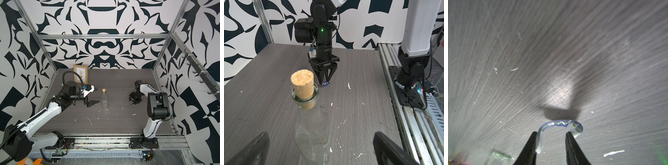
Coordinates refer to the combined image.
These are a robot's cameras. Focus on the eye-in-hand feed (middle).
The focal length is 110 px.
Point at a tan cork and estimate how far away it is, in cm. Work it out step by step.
Pixel: (303, 84)
Endpoints: (300, 70), (307, 98)
Apparent span = √((307 − 300)² + (98 − 70)²) = 29 px
Actual span ≈ 2.8 cm
Depth = focal length × actual span ÷ apparent span = 110 × 2.8 ÷ 29 = 10.6 cm
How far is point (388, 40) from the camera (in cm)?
63.8
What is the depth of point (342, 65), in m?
0.557
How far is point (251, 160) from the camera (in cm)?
7.5
